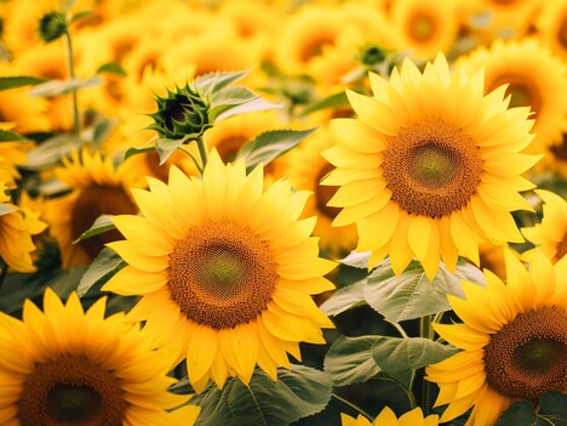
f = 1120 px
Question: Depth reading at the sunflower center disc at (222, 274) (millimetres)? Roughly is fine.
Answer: Depth: 933 mm.

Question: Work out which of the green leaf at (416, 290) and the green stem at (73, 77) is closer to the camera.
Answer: the green leaf

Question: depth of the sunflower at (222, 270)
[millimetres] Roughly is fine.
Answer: The camera is 933 mm from the sunflower at (222, 270).

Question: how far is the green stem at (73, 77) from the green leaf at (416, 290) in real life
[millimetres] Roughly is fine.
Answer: The distance is about 626 mm.

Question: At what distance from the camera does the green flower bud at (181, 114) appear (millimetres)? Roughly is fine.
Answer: I'd say 984 mm.

